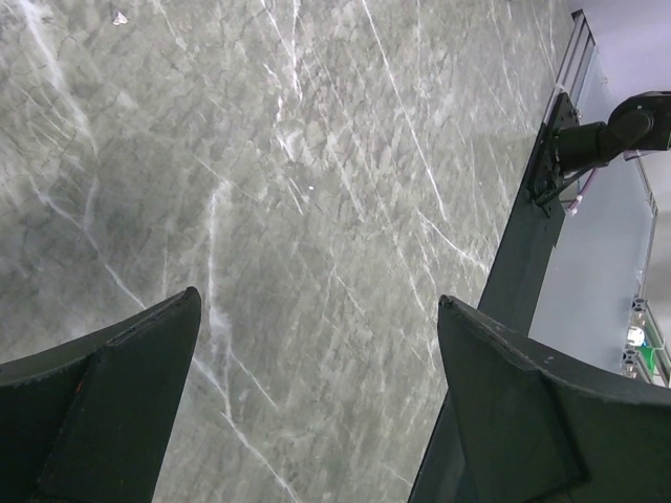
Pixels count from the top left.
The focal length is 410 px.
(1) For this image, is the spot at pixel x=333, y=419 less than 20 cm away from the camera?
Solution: no
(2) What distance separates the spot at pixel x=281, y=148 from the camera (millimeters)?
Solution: The camera is 300 mm from the spot at pixel x=281, y=148.
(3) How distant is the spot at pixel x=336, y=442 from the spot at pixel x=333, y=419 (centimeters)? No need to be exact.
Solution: Somewhere around 2 cm.
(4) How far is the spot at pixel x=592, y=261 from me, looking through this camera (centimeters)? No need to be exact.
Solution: It's roughly 70 cm from the lens.
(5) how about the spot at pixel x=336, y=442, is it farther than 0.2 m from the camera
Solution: yes
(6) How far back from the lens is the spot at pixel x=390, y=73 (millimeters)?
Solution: Approximately 377 mm.
